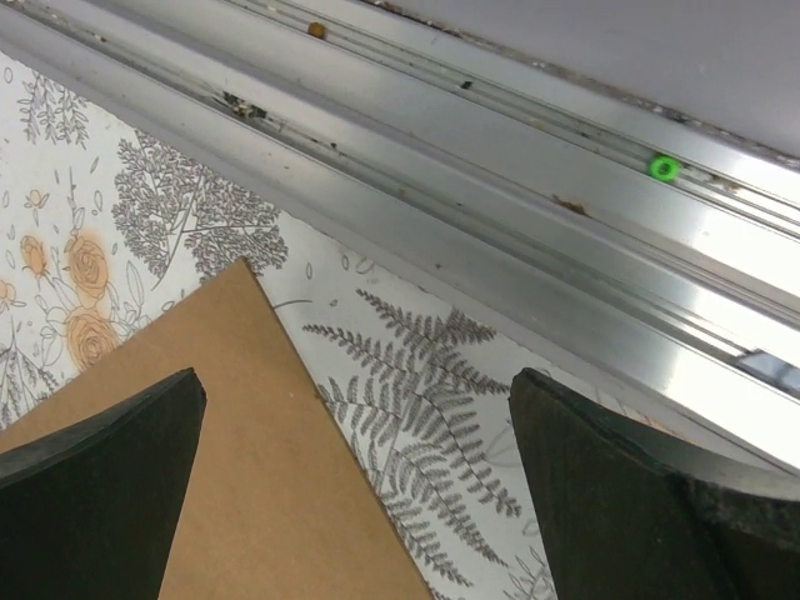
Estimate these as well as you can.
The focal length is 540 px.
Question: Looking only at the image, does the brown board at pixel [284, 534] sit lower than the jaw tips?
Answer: Yes

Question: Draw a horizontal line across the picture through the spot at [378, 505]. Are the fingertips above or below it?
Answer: Above

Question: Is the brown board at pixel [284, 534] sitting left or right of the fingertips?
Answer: Left

